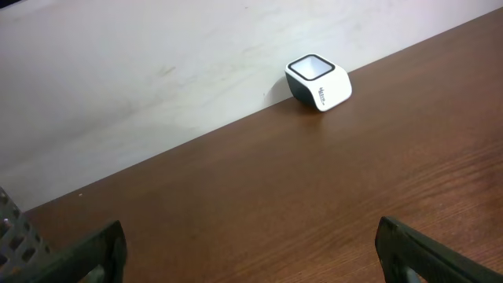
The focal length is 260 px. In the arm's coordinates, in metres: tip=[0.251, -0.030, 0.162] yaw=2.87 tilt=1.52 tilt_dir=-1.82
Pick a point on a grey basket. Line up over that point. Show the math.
Grey basket: at (25, 250)
Where the gripper would land: below the image
Error right in the image ≈ -0.331 m
Error up in the image ≈ 0.139 m
Image right, in the arm's axes = (cos(yaw), sin(yaw)) = (cos(2.87), sin(2.87)) = (-0.963, 0.268)
Image up, in the arm's axes = (-sin(yaw), cos(yaw)) = (-0.268, -0.963)
Move = error right * image right + error up * image up = -0.331 * (-0.963, 0.268) + 0.139 * (-0.268, -0.963) = (0.282, -0.223) m
Goal = tip + move = (0.251, -0.030) + (0.282, -0.223) = (0.533, -0.253) m
Distance to move = sqrt(0.282^2 + (-0.223)^2) = 0.360 m
Already lined up (within 0.02 m)? 0.360 >= 0.02, so no
